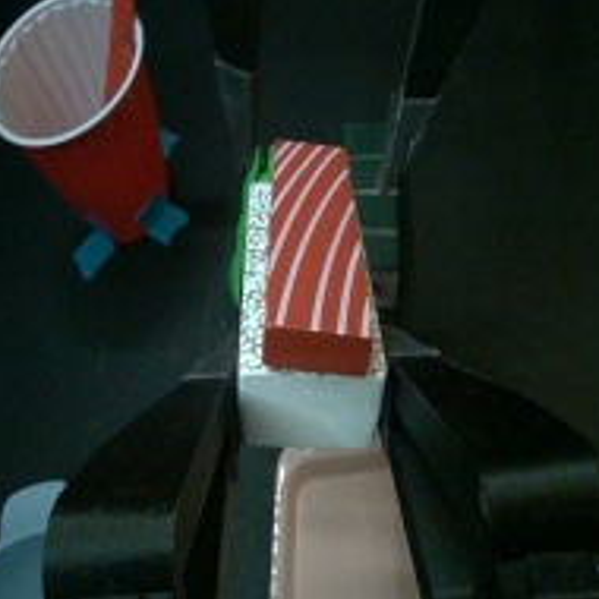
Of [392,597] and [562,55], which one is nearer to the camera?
[392,597]

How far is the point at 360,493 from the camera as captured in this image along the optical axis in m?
0.28

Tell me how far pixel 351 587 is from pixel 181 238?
0.21m

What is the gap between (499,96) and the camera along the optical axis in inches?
14.44

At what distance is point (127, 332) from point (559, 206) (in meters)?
0.30

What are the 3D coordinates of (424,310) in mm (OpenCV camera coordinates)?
(79, 5, 317)

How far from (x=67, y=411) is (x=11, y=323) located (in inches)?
2.90

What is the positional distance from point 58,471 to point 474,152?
32.4 centimetres

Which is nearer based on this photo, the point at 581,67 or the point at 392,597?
the point at 392,597

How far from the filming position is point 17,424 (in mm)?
326

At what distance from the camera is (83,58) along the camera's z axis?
12.02 inches

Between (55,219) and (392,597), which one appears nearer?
(392,597)

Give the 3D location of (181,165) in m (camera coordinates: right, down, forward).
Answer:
(-0.092, -0.078, 0.379)

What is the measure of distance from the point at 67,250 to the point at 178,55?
0.518ft

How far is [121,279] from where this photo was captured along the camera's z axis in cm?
35.1

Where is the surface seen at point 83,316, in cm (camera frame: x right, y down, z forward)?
(-15.3, 0.9, 34.6)

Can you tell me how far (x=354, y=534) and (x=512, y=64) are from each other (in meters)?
0.29

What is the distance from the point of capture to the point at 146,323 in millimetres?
339

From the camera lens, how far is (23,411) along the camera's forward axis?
329mm

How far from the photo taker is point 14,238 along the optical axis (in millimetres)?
375

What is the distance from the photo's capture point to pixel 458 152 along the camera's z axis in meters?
0.35
